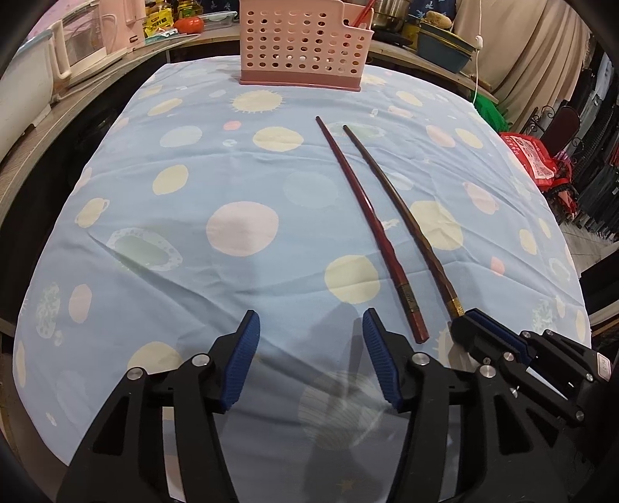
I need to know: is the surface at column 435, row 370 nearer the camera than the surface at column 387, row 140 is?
yes
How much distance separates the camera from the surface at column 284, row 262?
147 millimetres
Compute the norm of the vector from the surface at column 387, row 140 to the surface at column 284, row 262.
183 millimetres
